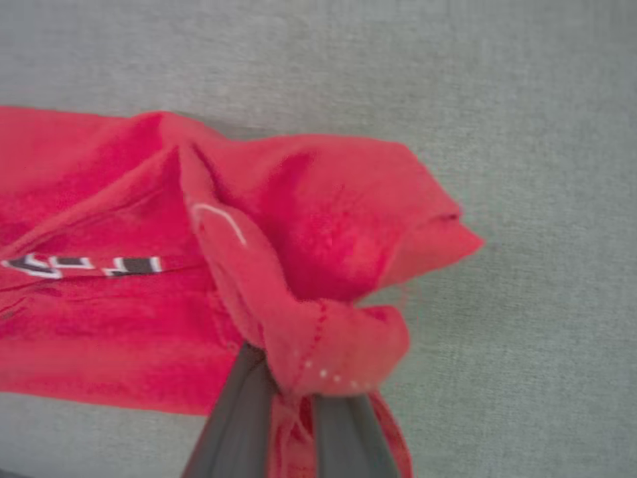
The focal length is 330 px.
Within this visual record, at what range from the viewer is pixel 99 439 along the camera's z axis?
16.6 cm

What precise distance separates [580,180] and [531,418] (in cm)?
11.2

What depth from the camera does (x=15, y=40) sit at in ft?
0.498

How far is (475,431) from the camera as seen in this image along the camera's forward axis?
160mm

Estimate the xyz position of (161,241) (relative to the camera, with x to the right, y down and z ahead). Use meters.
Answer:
(-0.070, 0.001, 0.140)

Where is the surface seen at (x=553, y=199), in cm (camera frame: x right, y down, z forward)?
(10.6, -1.8, 15.6)

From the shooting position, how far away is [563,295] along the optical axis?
0.157 m

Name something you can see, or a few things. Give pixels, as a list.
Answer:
- garment [302, 259]

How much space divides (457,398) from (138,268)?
16.0 centimetres

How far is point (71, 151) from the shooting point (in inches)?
5.53

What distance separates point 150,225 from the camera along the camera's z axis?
0.140m

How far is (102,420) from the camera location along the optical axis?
165 mm

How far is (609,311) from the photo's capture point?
15.7 centimetres

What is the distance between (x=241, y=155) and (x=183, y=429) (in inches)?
5.64

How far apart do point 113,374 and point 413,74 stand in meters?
0.198
